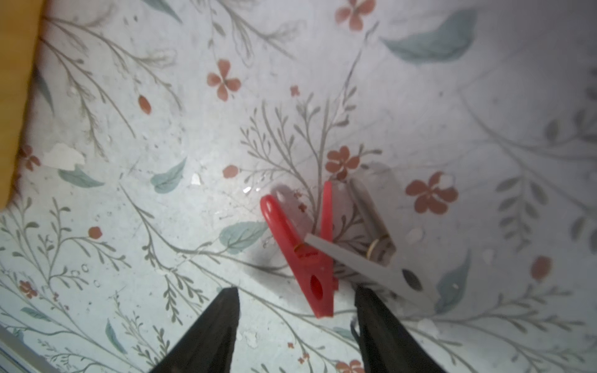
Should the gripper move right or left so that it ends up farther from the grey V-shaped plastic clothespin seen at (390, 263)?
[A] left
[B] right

A

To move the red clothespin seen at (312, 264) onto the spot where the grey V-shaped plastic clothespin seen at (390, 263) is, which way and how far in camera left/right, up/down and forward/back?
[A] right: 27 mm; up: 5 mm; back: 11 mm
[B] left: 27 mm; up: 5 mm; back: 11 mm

A

